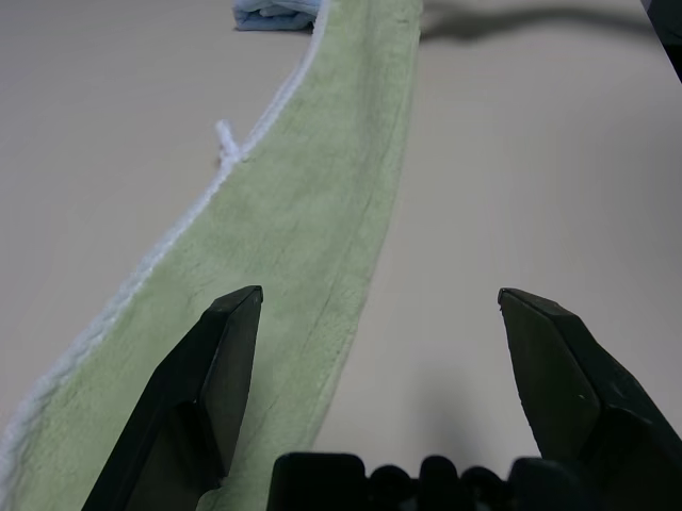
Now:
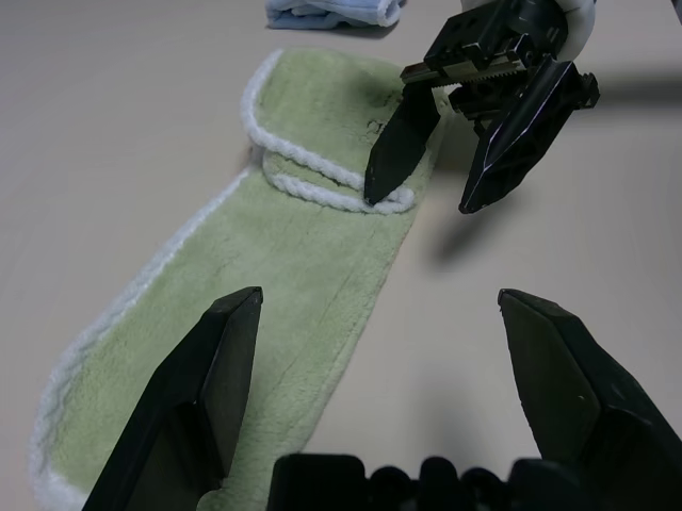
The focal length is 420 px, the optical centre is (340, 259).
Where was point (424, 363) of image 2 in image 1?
[411, 390]
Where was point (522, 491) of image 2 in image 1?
on the gripper
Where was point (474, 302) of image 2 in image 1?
[461, 319]
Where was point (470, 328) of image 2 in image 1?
[458, 348]
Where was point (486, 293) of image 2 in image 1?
[473, 308]
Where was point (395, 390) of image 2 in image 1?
[382, 422]
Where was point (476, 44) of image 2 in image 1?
moved
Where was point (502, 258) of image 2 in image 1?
[488, 268]
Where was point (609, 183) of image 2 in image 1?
[593, 182]
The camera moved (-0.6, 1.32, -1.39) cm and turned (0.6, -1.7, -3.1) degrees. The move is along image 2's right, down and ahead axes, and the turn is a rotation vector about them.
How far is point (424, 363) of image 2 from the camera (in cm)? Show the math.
In image 1: (411, 390)
Lens distortion: small
Without the rotation = (411, 390) rotated by (-0.6, 1.7, 3.1) degrees = (417, 400)
Shift in y = 400 − 363 = 37 px
Pixels from centre = 400 − 259 = 141 px
Depth = (focal length × move down − pixels from centre × move ahead) ÷ shift = (420 × 1.32 − 141 × (-1.39)) ÷ 37 = (554.4 − (-195.99)) ÷ 37 = 750.39 ÷ 37 = 20.3 cm
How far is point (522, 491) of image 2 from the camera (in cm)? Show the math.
In image 1: it moves with the camera, so can't triangulate
Estimated depth ≈ 6.1 cm
